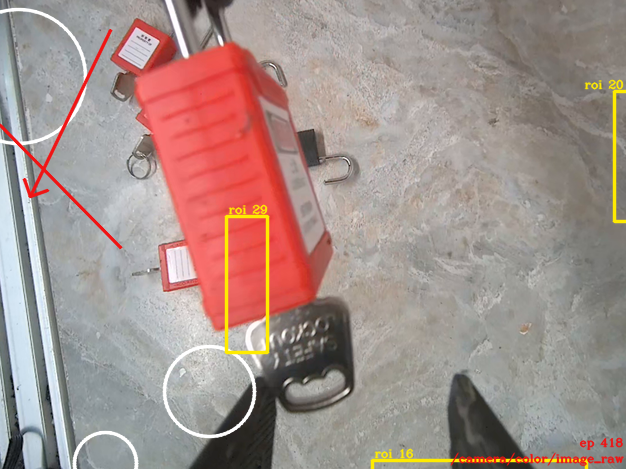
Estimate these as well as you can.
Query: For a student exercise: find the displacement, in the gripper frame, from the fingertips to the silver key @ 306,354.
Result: left 0.4 in, up 0.6 in, forward 0.0 in
